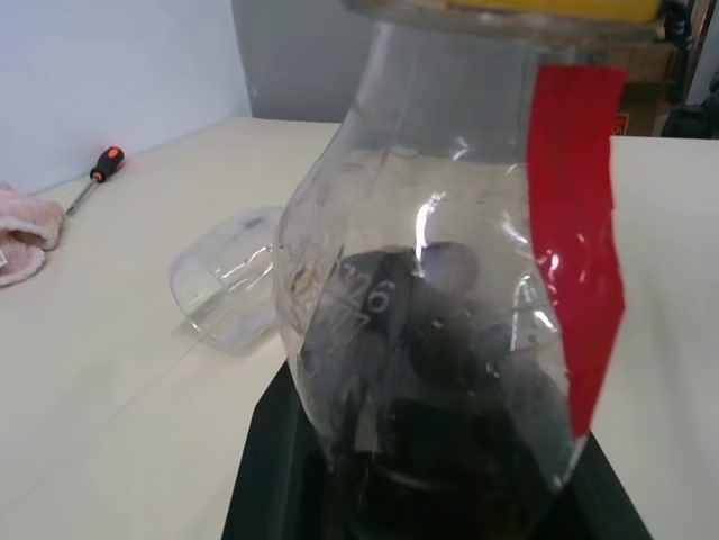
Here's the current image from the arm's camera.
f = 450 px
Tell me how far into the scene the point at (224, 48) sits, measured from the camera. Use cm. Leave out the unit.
75.0
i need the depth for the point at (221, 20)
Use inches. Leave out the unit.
28.9
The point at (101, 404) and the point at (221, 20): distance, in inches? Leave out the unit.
27.8
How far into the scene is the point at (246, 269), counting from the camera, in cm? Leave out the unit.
26.8
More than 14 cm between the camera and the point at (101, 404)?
yes
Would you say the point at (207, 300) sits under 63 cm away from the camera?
yes
